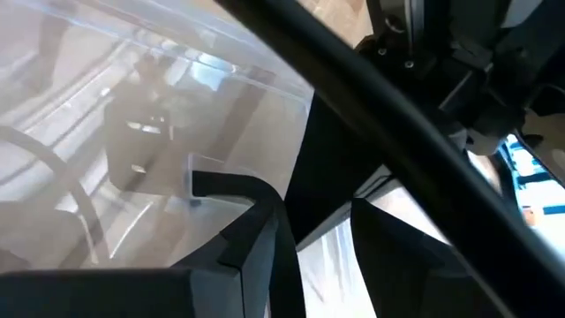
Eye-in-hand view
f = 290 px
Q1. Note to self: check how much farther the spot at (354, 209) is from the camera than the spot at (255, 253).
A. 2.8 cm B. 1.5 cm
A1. A

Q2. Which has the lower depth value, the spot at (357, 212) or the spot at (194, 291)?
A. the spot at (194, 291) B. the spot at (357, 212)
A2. A

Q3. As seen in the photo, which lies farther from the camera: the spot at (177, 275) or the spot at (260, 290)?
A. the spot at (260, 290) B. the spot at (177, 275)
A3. A

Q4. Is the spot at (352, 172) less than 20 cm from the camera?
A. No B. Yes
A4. B

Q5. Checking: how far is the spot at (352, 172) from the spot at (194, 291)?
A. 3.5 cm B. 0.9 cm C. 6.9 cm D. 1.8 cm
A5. C

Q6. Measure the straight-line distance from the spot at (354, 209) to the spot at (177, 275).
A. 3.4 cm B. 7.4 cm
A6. B

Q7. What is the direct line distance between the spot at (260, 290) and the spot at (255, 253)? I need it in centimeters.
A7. 1.6 cm

